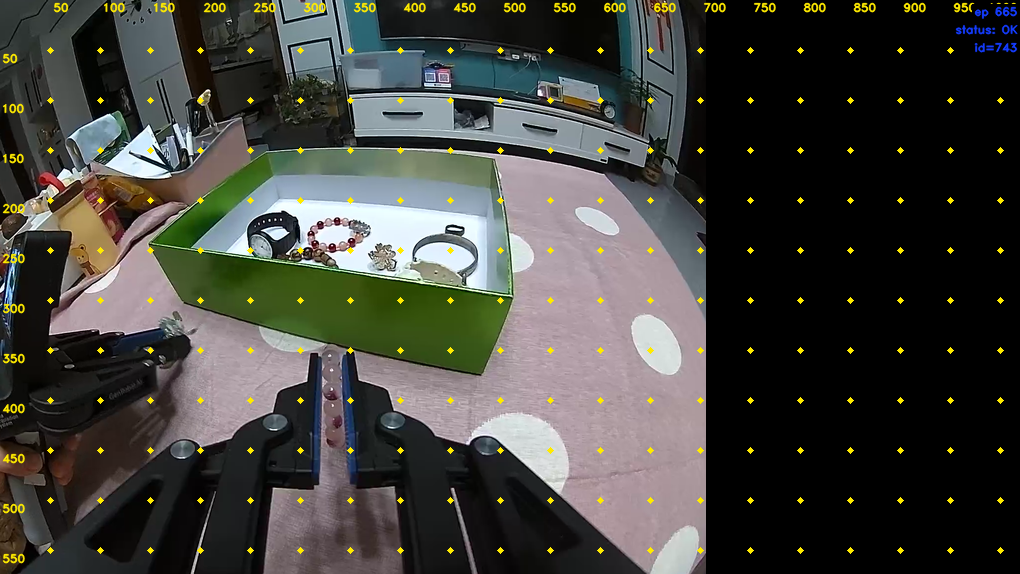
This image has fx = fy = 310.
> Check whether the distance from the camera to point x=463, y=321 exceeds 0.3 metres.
nope
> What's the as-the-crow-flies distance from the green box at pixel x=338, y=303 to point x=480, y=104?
approx. 1.868 metres
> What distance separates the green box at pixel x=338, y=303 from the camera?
approx. 0.181 metres
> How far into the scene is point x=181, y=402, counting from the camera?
approx. 0.188 metres
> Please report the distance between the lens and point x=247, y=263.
approx. 0.184 metres
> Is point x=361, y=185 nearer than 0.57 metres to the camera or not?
yep
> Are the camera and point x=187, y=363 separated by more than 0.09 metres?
yep
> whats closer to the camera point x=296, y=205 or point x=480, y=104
point x=296, y=205
